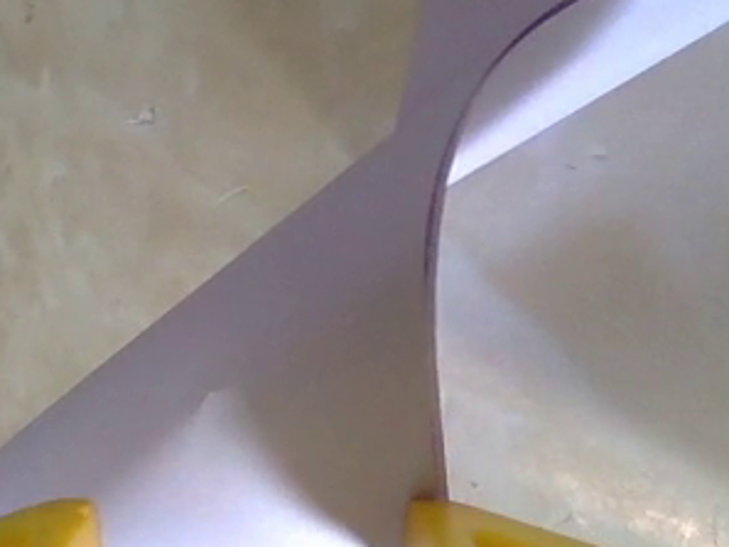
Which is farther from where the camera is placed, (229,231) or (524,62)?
(229,231)

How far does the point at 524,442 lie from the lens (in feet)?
0.506

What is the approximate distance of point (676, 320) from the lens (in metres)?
0.136

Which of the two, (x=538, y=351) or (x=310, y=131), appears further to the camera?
(x=310, y=131)

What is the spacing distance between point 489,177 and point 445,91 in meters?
0.016

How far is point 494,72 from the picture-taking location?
14.5 cm

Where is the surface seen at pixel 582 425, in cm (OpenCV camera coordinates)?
(3.1, 2.2, 14.7)

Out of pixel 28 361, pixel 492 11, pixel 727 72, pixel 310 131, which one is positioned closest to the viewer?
pixel 727 72

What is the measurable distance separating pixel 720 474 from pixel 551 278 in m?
0.034

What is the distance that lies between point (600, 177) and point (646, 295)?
0.69 inches

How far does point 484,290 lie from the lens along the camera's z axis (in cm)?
15.6

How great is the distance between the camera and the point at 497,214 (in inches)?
6.01

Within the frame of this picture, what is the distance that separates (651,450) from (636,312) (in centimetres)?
1.9

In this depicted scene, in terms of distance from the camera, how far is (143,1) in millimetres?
205

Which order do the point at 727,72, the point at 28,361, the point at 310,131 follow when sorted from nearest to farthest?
the point at 727,72 → the point at 310,131 → the point at 28,361

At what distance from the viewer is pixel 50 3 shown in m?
0.229

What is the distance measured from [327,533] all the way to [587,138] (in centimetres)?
6.8

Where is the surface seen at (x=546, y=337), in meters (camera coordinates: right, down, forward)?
(0.027, 0.009, 0.149)

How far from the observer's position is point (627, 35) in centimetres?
13.2

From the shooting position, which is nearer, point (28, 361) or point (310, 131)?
point (310, 131)

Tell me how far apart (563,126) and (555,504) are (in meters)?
0.056

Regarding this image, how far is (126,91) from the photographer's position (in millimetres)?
212

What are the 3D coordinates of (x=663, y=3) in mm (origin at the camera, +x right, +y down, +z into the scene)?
(39, -35, 128)
